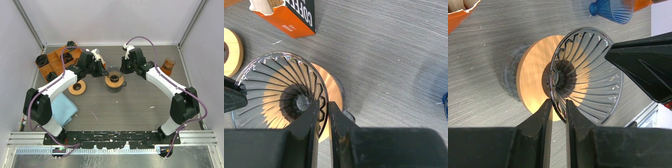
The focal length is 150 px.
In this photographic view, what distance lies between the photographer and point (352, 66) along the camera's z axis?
0.987 feet

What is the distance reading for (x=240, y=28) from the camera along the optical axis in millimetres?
349

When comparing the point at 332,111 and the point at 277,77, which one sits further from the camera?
the point at 277,77

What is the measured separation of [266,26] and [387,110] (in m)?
0.316

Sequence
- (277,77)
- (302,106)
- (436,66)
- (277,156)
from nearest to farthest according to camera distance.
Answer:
(277,156) → (277,77) → (302,106) → (436,66)

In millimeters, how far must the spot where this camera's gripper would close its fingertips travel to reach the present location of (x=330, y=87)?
50

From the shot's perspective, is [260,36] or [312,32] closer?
[312,32]

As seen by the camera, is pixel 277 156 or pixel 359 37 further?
pixel 359 37

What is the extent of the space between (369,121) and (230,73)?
12.60 inches

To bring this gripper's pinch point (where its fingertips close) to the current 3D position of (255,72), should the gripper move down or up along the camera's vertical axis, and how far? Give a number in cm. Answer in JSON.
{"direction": "up", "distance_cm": 3.3}

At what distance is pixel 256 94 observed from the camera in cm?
17.4

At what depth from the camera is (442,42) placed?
0.892 ft

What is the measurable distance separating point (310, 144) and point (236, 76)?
0.365m

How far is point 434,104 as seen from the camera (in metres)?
0.275

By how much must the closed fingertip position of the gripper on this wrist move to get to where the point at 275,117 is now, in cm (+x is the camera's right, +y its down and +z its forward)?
(-6.8, 2.5, 4.6)

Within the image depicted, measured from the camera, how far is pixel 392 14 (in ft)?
0.940

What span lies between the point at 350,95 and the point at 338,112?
195 millimetres

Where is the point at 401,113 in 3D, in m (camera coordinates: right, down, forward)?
(0.121, 0.054, 0.285)

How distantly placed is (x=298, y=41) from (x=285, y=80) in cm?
15.9

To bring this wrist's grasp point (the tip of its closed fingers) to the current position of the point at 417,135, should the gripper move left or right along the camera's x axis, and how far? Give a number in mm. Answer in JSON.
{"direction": "right", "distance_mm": 30}

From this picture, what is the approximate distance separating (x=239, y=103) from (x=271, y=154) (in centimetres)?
15.2

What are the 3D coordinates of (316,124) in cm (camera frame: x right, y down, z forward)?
(-1.4, 2.9, 10.8)

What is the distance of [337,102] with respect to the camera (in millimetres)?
198

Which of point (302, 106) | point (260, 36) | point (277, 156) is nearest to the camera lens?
point (277, 156)

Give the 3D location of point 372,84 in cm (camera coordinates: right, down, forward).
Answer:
(6.9, 0.1, 29.4)

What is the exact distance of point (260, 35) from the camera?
0.339 meters

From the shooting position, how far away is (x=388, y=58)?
28.8 cm
